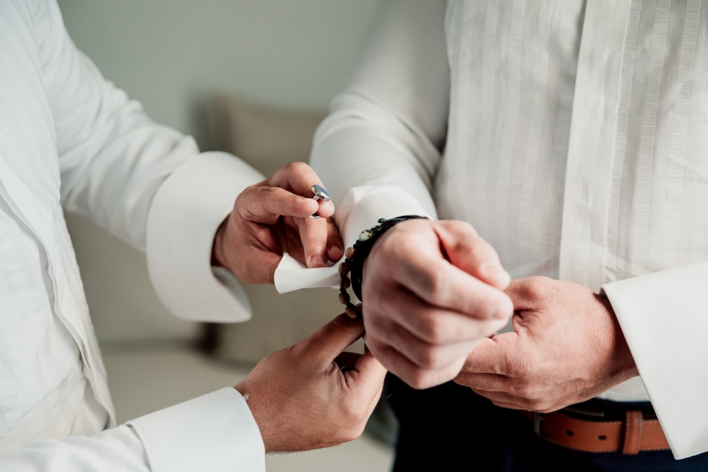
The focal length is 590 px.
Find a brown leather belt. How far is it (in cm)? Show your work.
Pixel: (601, 432)
Edges: (521, 412), (665, 438)
Size in the image = sqrt((665 - 521)^2 + (438 - 412)^2) = 146 px
Actual size: about 10.7 cm
Distance = focal length * actual size / size in the image = 590 * 10.7 / 146 = 43.2 cm
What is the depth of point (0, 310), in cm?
36.5
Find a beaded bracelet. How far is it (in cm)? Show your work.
Pixel: (359, 259)
Edges: (339, 302), (385, 219)
Size in the image = sqrt((385 - 339)^2 + (302 - 219)^2) = 95 px
Actual size: about 5.7 cm
Distance = focal length * actual size / size in the image = 590 * 5.7 / 95 = 35.4 cm
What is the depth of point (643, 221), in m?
0.39
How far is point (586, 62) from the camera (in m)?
0.40
